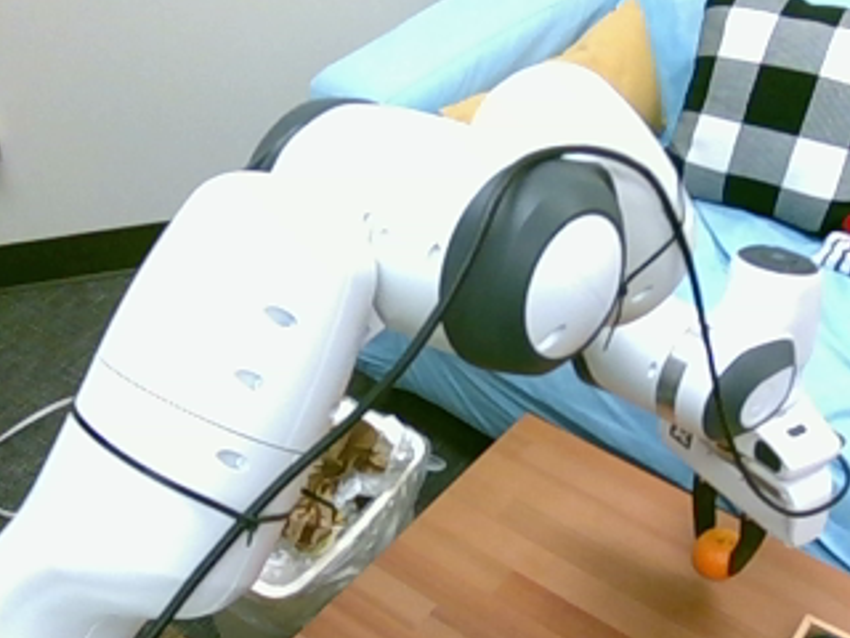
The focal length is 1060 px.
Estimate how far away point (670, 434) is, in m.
1.070
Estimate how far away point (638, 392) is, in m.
0.872
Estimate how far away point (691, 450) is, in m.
1.046
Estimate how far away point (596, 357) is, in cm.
88.1
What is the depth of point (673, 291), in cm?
65.9
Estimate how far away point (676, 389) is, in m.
0.841
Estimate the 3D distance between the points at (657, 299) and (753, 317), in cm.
21.4
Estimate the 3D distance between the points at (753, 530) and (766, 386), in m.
0.220
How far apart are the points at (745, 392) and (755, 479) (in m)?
0.175
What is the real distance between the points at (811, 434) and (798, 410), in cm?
2.6
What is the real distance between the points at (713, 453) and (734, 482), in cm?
3.6
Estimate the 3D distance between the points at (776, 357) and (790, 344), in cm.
2.6
